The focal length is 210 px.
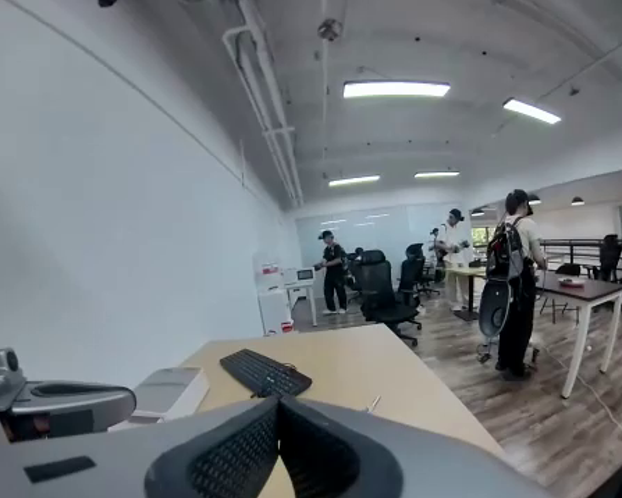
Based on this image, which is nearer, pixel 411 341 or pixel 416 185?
pixel 411 341

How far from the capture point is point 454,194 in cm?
528.4

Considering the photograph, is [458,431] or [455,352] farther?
[455,352]

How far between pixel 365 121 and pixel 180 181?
3912mm

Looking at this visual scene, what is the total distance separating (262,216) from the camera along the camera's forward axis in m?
3.089

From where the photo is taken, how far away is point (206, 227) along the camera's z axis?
52.71 inches

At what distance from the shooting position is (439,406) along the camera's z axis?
0.385 m

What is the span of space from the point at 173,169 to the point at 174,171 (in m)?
0.018

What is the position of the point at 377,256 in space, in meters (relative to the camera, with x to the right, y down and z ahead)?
(0.829, 0.080, 2.613)

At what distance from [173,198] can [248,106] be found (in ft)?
7.766

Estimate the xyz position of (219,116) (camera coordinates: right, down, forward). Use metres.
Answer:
(-0.860, -1.365, 1.891)

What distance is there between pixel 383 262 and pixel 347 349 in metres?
1.986

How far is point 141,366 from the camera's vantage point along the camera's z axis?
1.783 ft

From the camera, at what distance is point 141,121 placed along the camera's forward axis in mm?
790

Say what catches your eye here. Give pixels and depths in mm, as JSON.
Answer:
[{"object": "keyboard", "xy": [265, 373], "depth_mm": 614}]

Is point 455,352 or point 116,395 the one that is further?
point 455,352

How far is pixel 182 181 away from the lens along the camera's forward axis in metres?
1.126

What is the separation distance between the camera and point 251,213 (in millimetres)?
2520
